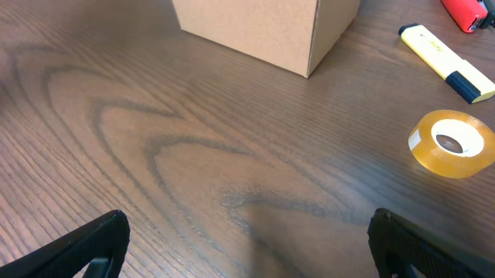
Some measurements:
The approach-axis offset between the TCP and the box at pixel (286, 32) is 7.5 inches.
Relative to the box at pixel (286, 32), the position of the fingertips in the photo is lower.
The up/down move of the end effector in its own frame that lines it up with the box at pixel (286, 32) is 2.5 inches up.
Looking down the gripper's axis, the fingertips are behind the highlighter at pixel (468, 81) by 6.4 inches.
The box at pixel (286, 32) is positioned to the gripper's right.
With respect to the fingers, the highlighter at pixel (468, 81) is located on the right.
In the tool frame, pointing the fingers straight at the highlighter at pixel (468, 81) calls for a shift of 8.1 inches to the right and 0.9 inches up.
